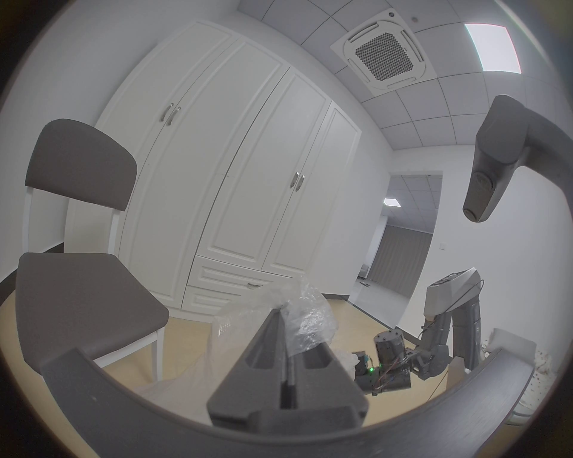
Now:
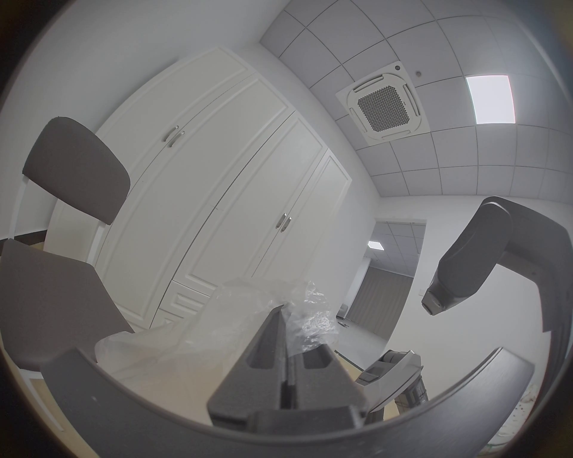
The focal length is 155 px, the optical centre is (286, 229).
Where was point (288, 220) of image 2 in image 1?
[302, 178]
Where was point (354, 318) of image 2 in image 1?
[375, 277]
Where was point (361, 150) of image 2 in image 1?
[367, 102]
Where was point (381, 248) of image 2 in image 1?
[398, 204]
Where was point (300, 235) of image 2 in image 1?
[316, 192]
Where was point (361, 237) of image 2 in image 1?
[376, 194]
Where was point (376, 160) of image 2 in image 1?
[384, 112]
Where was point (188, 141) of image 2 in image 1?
[186, 115]
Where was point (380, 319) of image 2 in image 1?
[400, 277]
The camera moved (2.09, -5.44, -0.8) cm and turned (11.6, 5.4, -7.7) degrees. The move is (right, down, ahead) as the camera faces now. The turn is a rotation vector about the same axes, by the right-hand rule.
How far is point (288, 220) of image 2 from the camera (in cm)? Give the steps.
In image 1: (302, 178)
Lens distortion: small
With the camera's turn undone = (302, 178) rotated by (-11.6, -5.4, 7.7) degrees = (291, 213)
Disparity in y = 213 - 220 = -7 px, too small to triangulate
Estimated depth ≈ 101.0 cm
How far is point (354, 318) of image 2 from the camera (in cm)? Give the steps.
In image 1: (375, 277)
Lens distortion: too large to triangulate
Estimated depth ≈ 527.1 cm
